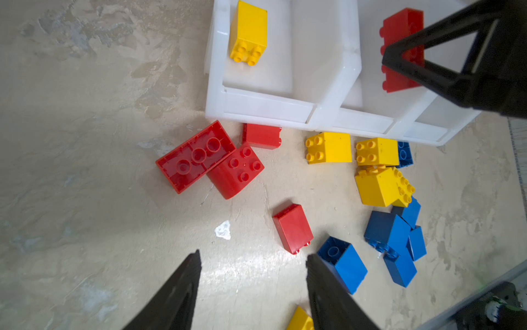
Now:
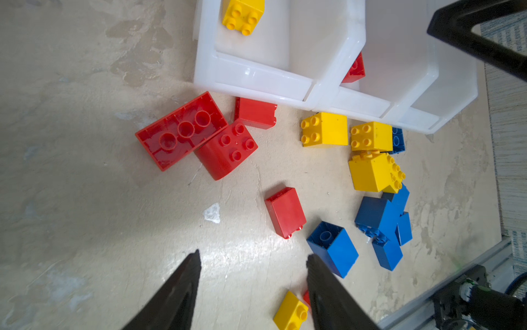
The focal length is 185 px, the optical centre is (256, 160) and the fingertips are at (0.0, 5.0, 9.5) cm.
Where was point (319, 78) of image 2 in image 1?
[320, 102]
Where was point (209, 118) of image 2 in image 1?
[219, 143]
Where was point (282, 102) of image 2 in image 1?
[286, 125]
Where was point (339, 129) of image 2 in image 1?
[342, 147]
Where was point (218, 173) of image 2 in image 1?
[228, 192]
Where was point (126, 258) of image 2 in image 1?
[146, 273]
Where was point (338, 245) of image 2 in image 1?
[345, 260]
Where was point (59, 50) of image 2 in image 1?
[94, 93]
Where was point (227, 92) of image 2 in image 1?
[235, 119]
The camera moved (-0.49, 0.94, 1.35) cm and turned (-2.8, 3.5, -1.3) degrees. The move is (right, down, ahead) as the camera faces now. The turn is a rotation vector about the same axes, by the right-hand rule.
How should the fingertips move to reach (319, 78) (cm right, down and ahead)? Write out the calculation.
Match in image 1: (320, 102)
Lens distortion: small
Without the rotation = (320, 102) rotated by (2.8, -3.5, 1.3) degrees = (310, 94)
Parallax in y = 94 - 78 = 16 px
Pixels from centre = 94 - 160 = -66 px
Depth = (focal length * move down - pixels from centre * move ahead) / parallax = (185 * 0.94 - (-66) * 1.35) / 16 = (173.9 - (-89.1)) / 16 = 263 / 16 = 16.4 cm
Right of the camera ~ 5.7 cm
Down from the camera ~ -6.8 cm
From the fingertips = (right, down, depth) - fingertips = (5.7, -6.8, 16.4) - (0.0, 5.0, 9.5) = (5.7, -11.8, 6.9) cm
Would the fingertips close on that exact spot? no
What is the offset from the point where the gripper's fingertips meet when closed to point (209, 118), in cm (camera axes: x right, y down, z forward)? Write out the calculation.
Match in image 1: (219, 143)
Lens distortion: small, but non-square pixels can throw off triangulation
Estimated depth ~ 15.4 cm
Right of the camera ~ -3.9 cm
Down from the camera ~ -3.3 cm
From the fingertips = (right, down, depth) - fingertips = (-3.9, -3.3, 15.4) - (0.0, 5.0, 9.5) = (-3.9, -8.3, 5.9) cm
Would the fingertips close on that exact spot? no
